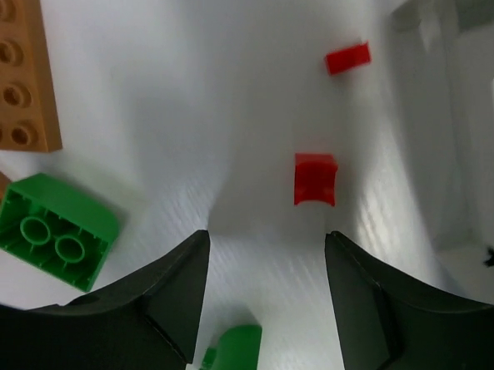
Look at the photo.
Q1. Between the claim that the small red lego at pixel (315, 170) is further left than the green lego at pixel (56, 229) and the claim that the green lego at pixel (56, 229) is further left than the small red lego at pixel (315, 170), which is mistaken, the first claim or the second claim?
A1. The first claim.

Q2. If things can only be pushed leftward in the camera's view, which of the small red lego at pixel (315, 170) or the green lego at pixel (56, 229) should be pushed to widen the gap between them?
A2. The green lego.

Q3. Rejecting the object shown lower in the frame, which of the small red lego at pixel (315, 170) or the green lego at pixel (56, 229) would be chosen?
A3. The small red lego.

